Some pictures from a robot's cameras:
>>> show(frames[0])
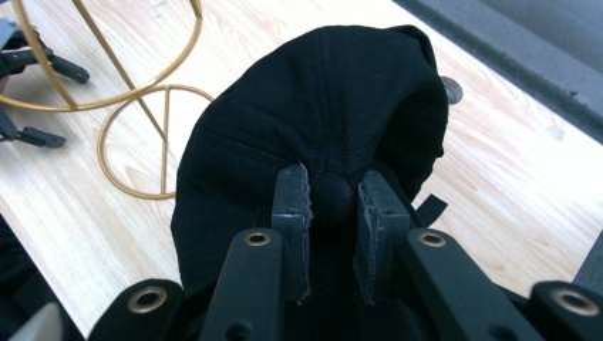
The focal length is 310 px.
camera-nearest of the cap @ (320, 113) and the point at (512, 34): The cap @ (320, 113).
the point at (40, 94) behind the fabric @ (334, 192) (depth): 299 millimeters.
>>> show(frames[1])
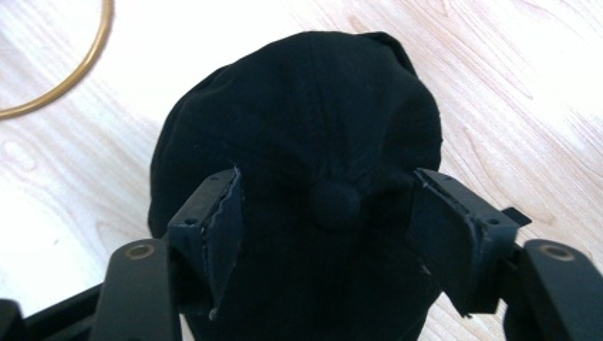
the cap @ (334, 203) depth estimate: 100 millimeters.
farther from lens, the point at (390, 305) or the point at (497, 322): The point at (497, 322).
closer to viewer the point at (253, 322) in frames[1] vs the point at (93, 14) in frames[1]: The point at (253, 322) in frames[1].
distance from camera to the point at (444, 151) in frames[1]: 225 millimeters.
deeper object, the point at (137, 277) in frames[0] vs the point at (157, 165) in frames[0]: The point at (157, 165) in frames[0].
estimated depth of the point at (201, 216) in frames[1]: 72 millimeters.
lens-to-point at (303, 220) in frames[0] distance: 77 millimeters.
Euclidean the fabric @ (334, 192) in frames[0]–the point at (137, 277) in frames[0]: 306 millimeters.
